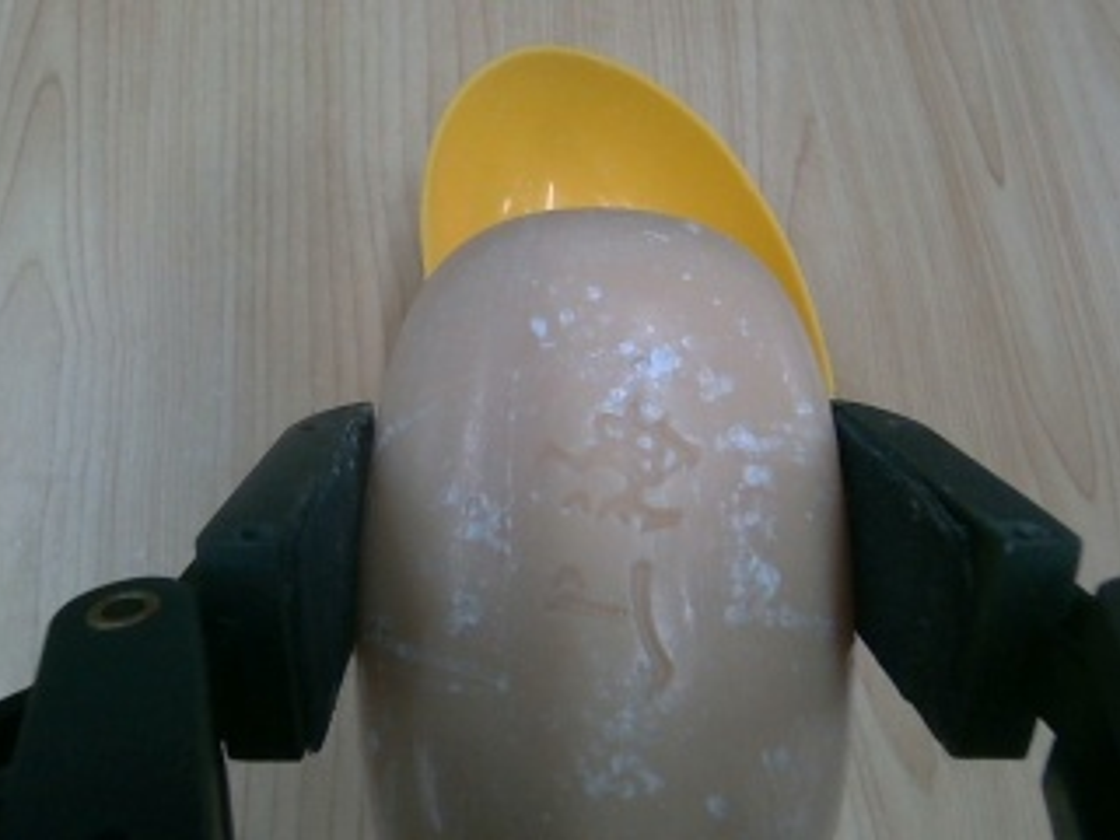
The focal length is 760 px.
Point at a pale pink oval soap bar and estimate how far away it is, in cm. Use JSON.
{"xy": [607, 621], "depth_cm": 6.6}
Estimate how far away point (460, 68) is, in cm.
23.6
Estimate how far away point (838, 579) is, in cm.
7.6
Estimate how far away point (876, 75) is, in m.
0.248
